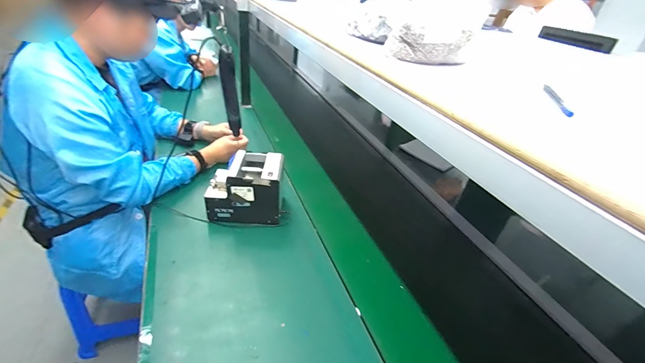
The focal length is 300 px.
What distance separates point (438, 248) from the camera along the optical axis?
4.423 feet

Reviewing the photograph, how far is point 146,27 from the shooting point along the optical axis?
78.3cm

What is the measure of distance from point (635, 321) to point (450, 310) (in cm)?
63.7

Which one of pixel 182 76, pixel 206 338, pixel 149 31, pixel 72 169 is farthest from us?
pixel 182 76

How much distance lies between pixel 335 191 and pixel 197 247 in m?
0.532

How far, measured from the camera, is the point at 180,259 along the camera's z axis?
26.92 inches

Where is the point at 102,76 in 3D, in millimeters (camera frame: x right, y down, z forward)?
(-612, -292, 842)

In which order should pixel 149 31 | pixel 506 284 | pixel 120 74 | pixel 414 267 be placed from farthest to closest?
pixel 414 267
pixel 506 284
pixel 120 74
pixel 149 31

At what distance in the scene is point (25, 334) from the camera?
4.196ft

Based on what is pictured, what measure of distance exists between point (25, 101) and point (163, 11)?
0.386 m

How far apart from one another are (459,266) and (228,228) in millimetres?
968

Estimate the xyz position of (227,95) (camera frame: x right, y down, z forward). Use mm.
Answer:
(-233, -209, 738)

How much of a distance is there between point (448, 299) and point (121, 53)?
141.9 centimetres

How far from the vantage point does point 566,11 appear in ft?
5.443

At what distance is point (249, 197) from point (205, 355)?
1.145ft

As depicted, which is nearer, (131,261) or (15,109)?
(15,109)

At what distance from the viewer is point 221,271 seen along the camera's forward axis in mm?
669

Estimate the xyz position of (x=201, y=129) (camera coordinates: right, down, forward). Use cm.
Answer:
(-44.6, -19.3, 111.6)

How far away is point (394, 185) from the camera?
5.346ft

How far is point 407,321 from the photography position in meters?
0.860

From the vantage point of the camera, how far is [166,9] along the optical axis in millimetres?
797

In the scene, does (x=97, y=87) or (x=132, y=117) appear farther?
(x=132, y=117)

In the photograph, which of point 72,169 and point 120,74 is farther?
point 120,74
